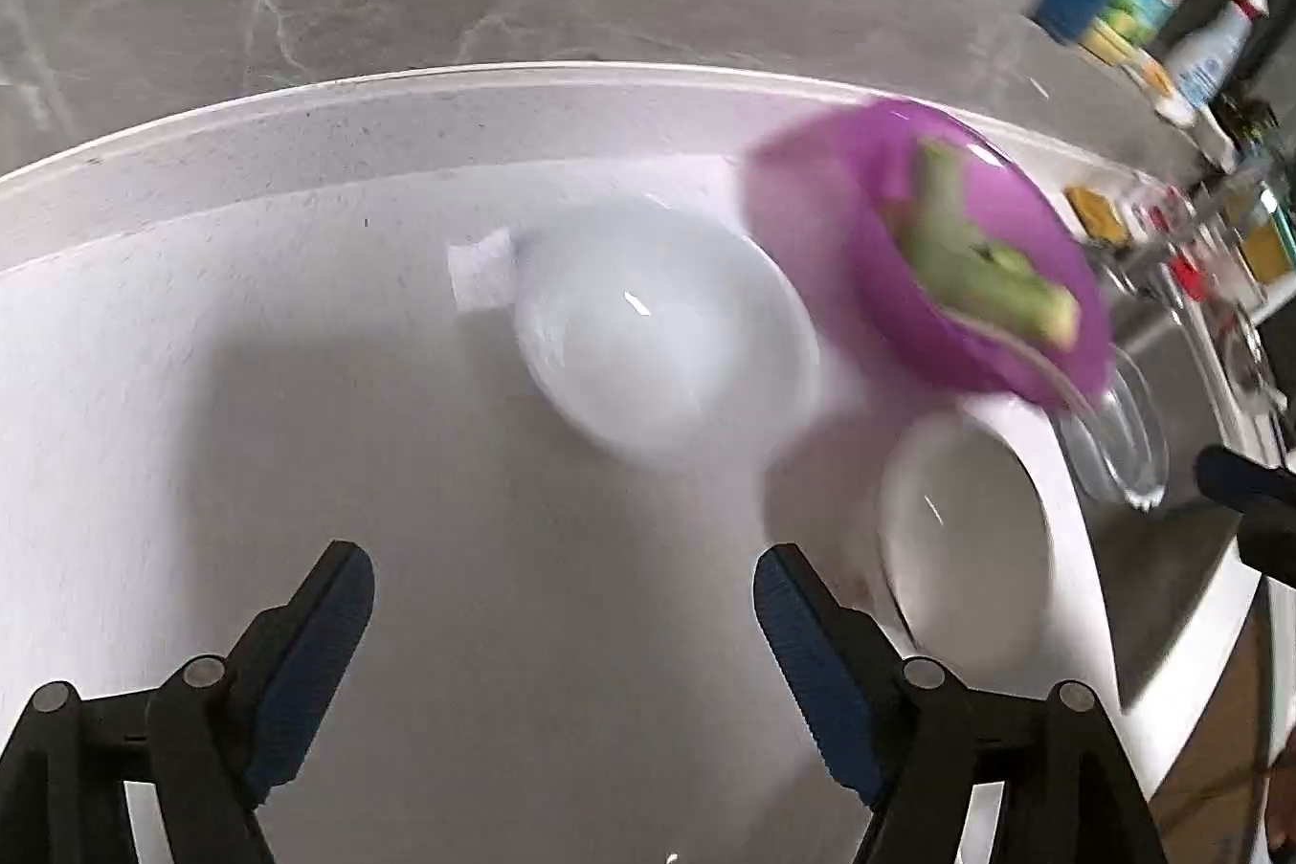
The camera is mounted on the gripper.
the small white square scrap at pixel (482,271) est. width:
2.9 cm
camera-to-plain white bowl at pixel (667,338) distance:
26.3 cm
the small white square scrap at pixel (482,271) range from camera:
25.7 cm
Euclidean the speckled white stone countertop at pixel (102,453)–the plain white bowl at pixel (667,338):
25.8 cm
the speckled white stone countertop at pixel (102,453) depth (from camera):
19.2 cm
